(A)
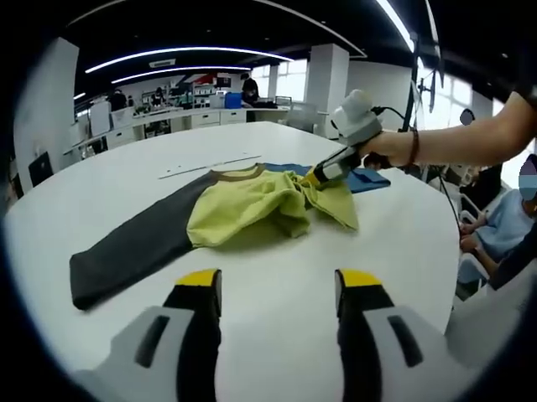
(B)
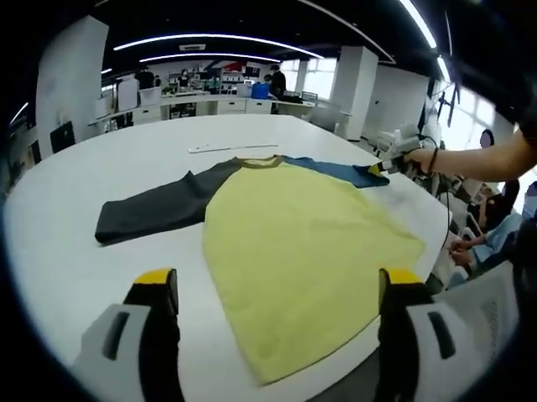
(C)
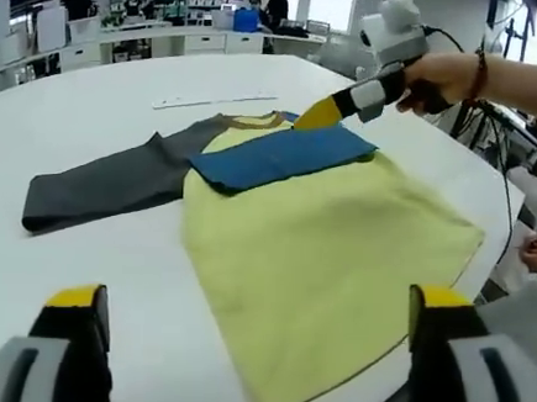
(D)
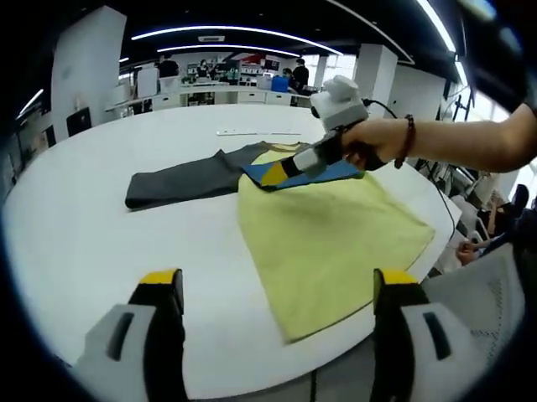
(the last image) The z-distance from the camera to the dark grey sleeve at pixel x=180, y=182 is 27.8 cm.
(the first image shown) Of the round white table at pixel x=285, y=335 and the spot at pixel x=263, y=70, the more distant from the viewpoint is the spot at pixel x=263, y=70.
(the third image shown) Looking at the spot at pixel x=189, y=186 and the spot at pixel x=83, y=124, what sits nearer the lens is the spot at pixel x=189, y=186.
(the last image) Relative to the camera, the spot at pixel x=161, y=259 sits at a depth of 16.8 cm.
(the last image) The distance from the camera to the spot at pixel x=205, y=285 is 15.8 cm.
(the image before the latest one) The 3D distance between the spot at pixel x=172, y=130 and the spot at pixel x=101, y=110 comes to 20.7 cm.
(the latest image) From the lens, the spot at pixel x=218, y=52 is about 455.2 cm away.
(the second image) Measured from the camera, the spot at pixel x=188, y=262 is 19.3 cm away.
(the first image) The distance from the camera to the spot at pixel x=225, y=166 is 43.5 cm.
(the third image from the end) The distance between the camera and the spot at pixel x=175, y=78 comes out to 418.1 cm.
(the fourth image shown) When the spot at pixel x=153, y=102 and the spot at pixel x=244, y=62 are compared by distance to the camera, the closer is the spot at pixel x=153, y=102.
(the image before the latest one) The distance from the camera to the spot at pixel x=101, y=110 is 44.3 cm.
